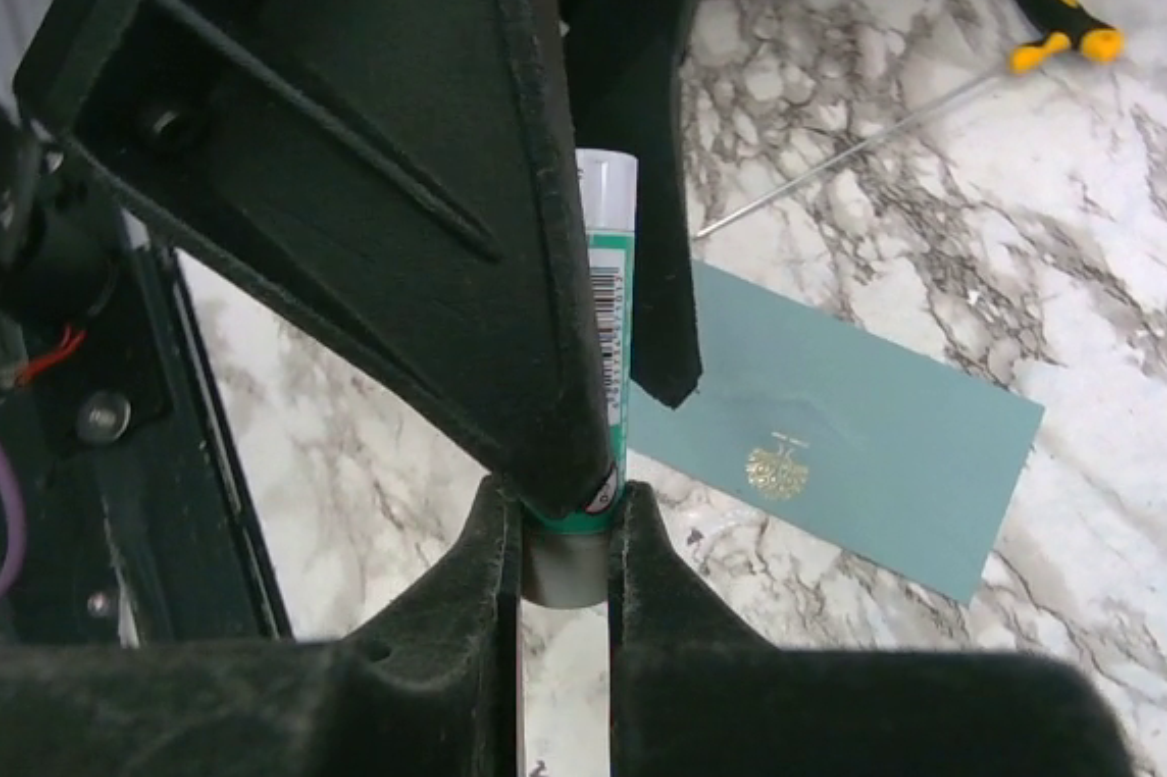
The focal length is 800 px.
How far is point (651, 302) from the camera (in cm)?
18.7
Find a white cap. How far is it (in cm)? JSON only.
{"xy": [606, 174], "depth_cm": 12.2}
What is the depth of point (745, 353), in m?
0.428
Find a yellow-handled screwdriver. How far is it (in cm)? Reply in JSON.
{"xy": [1066, 29], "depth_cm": 44.4}
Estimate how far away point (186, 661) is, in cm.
3.3
